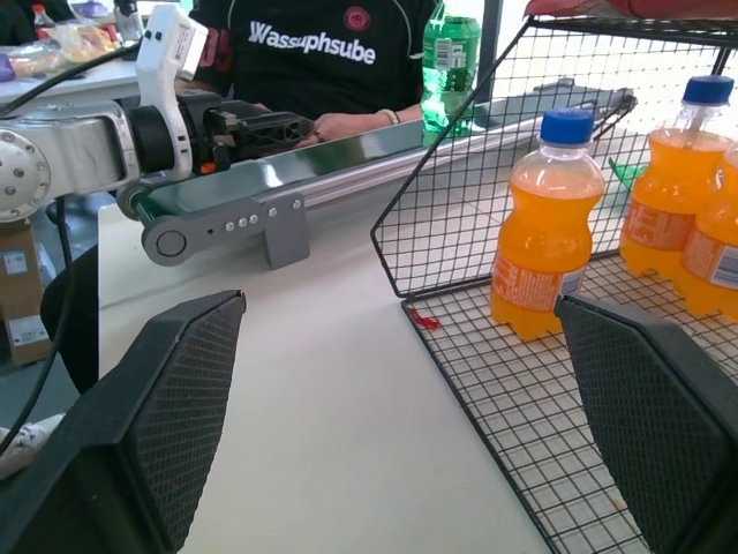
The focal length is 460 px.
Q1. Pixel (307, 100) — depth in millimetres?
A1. Roughly 897 mm from the viewpoint.

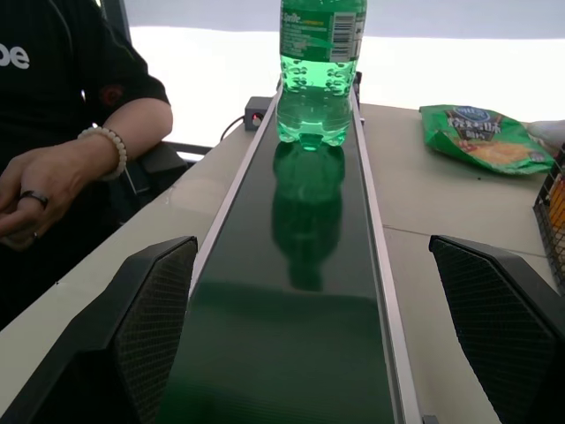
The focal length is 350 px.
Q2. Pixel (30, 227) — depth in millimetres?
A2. Roughly 354 mm from the viewpoint.

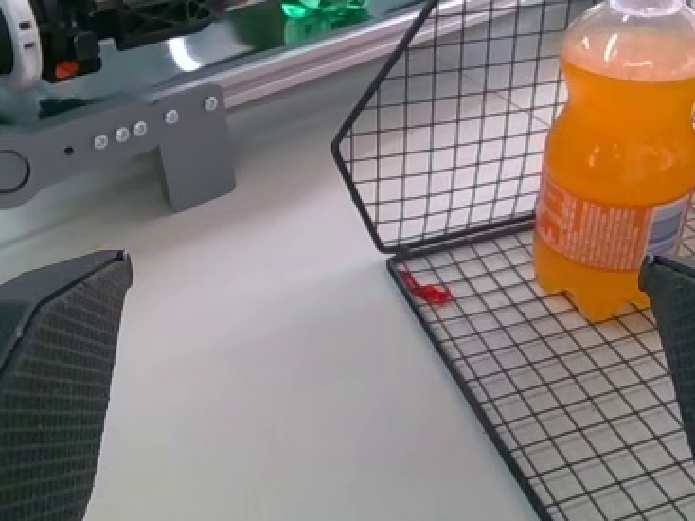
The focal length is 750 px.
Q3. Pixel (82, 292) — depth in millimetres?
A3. Roughly 85 mm from the viewpoint.

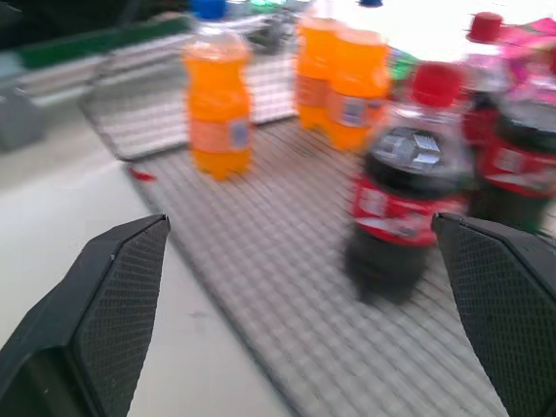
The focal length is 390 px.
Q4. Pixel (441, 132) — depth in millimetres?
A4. Roughly 194 mm from the viewpoint.

